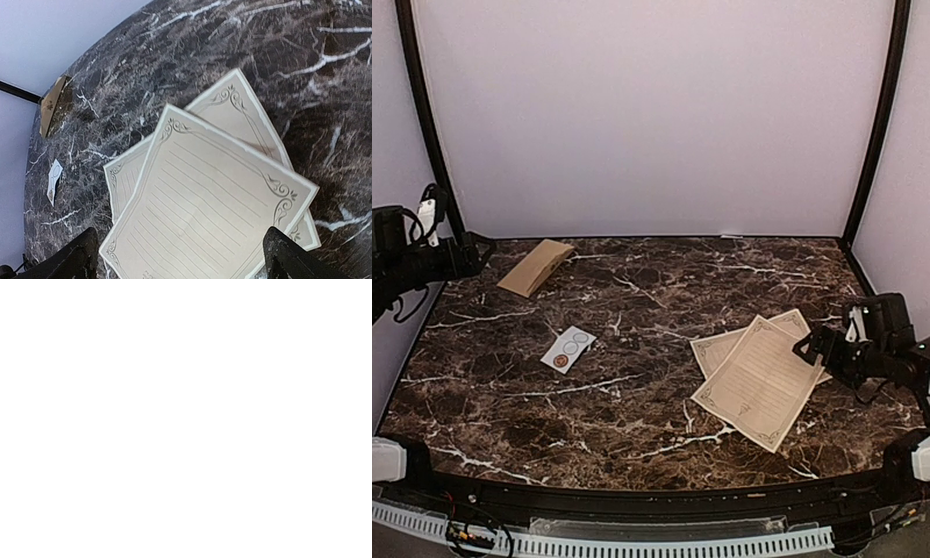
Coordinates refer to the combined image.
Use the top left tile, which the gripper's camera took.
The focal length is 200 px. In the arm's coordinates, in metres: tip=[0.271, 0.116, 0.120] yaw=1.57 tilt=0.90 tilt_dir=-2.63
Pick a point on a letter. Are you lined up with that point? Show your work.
Letter: pixel (209, 216)
Spot straight below the gripper: (237, 221)
Gap right in the image ≈ -0.032 m
Gap up in the image ≈ 0.005 m
Image right, in the arm's axes = (cos(yaw), sin(yaw)) = (cos(1.57), sin(1.57)) = (0.001, 1.000)
Image up, in the arm's axes = (-sin(yaw), cos(yaw)) = (-1.000, 0.001)
Move = gap right × image right + gap up × image up = -0.032 × (0.001, 1.000) + 0.005 × (-1.000, 0.001) = (-0.005, -0.032) m
New position = tip + move = (0.271, 0.116) + (-0.005, -0.032) = (0.266, 0.084) m
Distance to move = √((-0.005)² + (-0.032)²) = 0.032 m
Lined up (within 0.02 m)? 0.032 ≥ 0.02, so no
